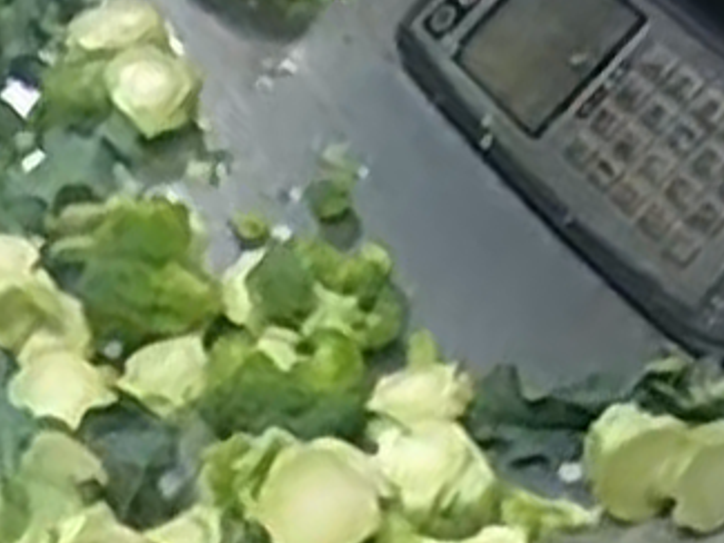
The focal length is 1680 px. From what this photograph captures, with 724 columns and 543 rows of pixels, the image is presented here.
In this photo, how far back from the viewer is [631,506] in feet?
2.32

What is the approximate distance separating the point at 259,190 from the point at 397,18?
0.15 meters

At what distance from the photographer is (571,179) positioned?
837 mm

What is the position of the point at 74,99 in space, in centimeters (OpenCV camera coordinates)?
(-15.0, -9.1, 89.7)

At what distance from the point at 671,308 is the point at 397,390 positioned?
136 millimetres

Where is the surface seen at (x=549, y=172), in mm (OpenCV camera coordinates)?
(95, -50, 846)

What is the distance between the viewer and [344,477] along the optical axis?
69.6cm

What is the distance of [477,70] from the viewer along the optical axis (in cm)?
89.2

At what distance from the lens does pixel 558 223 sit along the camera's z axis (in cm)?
83.5

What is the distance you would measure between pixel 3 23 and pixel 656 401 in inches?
17.50

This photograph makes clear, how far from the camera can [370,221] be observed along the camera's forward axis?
883 mm

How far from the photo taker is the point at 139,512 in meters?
0.70

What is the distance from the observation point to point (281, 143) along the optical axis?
923mm

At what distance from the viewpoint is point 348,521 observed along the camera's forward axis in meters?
0.70

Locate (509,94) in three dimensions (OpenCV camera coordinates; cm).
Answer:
(7.7, -9.3, 87.5)

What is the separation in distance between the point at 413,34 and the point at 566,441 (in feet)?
0.94

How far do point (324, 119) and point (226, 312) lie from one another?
17.4 centimetres

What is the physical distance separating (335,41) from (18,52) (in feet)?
0.58
